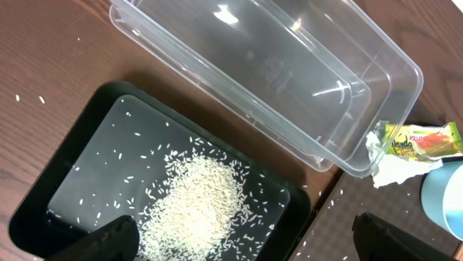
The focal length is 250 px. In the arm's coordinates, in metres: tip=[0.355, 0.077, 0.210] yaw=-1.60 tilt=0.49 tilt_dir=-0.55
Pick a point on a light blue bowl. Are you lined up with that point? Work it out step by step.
Light blue bowl: at (443, 188)
Spot straight below the gripper: (196, 161)
Gap right in the image ≈ 0.339 m
Gap up in the image ≈ -0.041 m
Image right, in the arm's axes = (cos(yaw), sin(yaw)) = (cos(-1.60), sin(-1.60)) = (-0.029, -1.000)
Image up, in the arm's axes = (-sin(yaw), cos(yaw)) = (1.000, -0.029)
Move = gap right × image right + gap up × image up = 0.339 × (-0.029, -1.000) + (-0.041) × (1.000, -0.029) = (-0.051, -0.338) m
New position = tip + move = (0.355, 0.077) + (-0.051, -0.338) = (0.304, -0.261) m
Length of the move = √((-0.051)² + (-0.338)²) = 0.342 m
Lined up (within 0.02 m)? 0.342 ≥ 0.02, so no
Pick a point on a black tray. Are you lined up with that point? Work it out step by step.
Black tray: at (44, 231)
Spot straight below the gripper: (196, 161)
Gap right in the image ≈ -0.159 m
Gap up in the image ≈ -0.073 m
Image right, in the arm's axes = (cos(yaw), sin(yaw)) = (cos(-1.60), sin(-1.60)) = (-0.029, -1.000)
Image up, in the arm's axes = (-sin(yaw), cos(yaw)) = (1.000, -0.029)
Move = gap right × image right + gap up × image up = -0.159 × (-0.029, -1.000) + (-0.073) × (1.000, -0.029) = (-0.068, 0.161) m
New position = tip + move = (0.355, 0.077) + (-0.068, 0.161) = (0.287, 0.238) m
Length of the move = √((-0.068)² + 0.161²) = 0.175 m
Lined up (within 0.02 m)? 0.175 ≥ 0.02, so no
